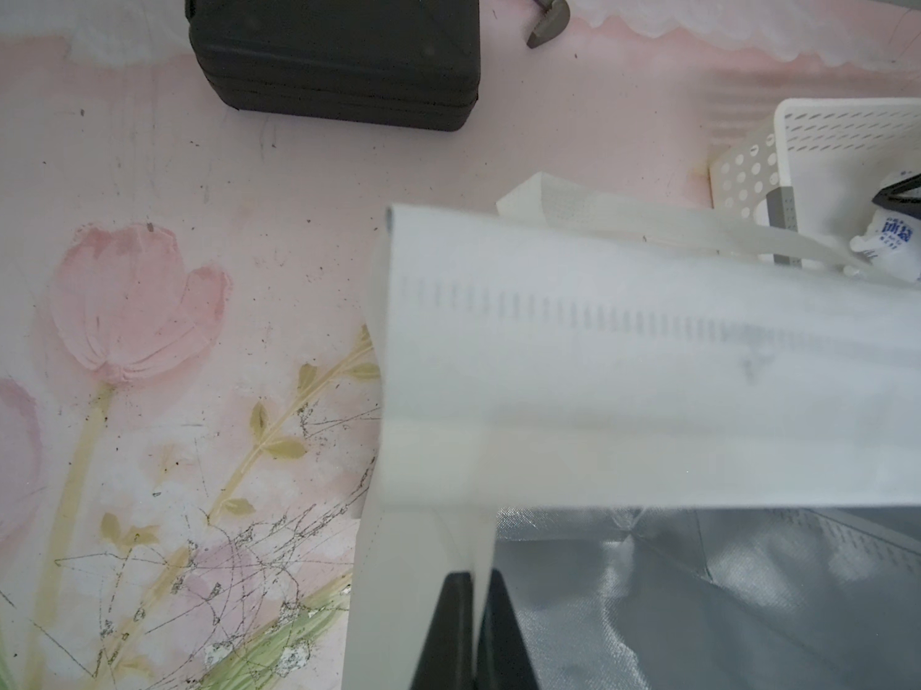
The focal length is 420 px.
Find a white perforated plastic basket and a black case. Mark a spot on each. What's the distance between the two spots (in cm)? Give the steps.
White perforated plastic basket: pixel (826, 150), depth ≈ 40.6 cm
Black case: pixel (353, 60), depth ≈ 27.3 cm
Offset across the image ≈ 42.6 cm
Depth offset = 40.6 - 27.3 = 13.3 cm
Distance = √(offset across the image² + depth offset²) = √(42.6² + 13.3²) = 44.6 cm
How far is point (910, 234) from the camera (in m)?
0.386
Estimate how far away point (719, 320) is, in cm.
7.3
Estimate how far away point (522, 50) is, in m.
0.368
